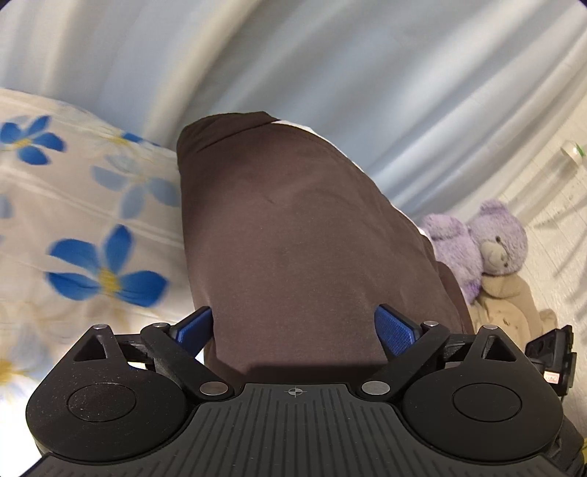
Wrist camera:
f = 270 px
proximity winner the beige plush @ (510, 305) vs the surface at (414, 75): the surface at (414, 75)
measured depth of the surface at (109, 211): 8 inches
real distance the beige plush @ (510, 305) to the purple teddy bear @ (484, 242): 7 inches
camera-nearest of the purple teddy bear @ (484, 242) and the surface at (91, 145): the surface at (91, 145)
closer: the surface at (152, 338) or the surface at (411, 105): the surface at (152, 338)
